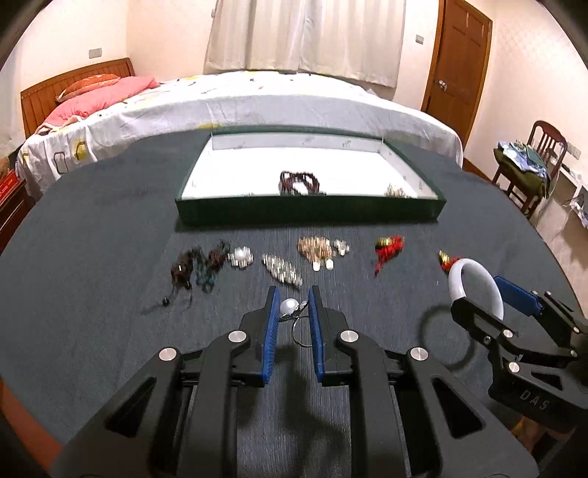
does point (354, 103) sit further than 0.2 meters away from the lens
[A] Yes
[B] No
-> A
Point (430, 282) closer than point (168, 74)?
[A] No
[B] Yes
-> B
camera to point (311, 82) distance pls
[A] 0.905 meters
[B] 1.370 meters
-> A
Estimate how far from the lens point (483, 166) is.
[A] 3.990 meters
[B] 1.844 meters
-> B
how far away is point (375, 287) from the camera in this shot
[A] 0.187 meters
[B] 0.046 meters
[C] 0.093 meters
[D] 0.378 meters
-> A
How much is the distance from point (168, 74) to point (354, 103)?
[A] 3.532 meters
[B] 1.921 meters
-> B
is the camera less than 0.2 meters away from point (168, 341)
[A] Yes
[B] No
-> A
